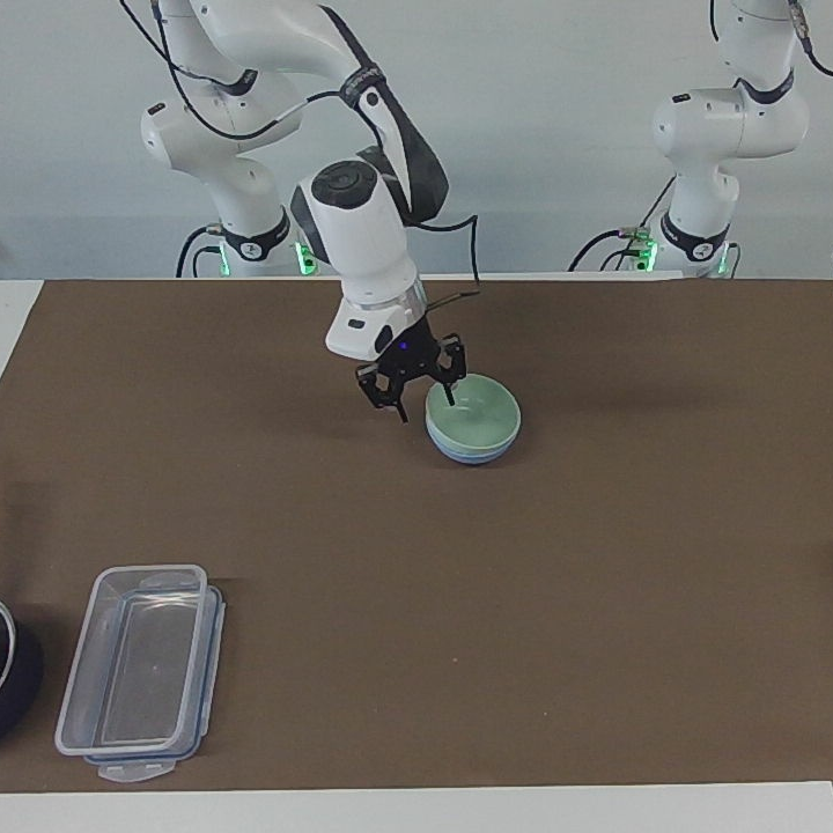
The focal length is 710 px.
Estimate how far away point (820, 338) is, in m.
1.18
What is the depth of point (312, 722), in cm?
82.2
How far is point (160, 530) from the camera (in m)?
0.95
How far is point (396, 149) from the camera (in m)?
0.80
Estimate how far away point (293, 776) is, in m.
0.79
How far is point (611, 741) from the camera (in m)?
0.81
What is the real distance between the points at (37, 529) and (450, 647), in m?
0.58
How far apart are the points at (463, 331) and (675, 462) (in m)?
0.40
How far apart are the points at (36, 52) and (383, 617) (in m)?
1.45
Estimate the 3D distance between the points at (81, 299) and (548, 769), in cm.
104.1
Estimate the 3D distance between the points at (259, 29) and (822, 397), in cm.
92.7
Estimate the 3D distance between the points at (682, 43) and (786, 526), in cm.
112.9
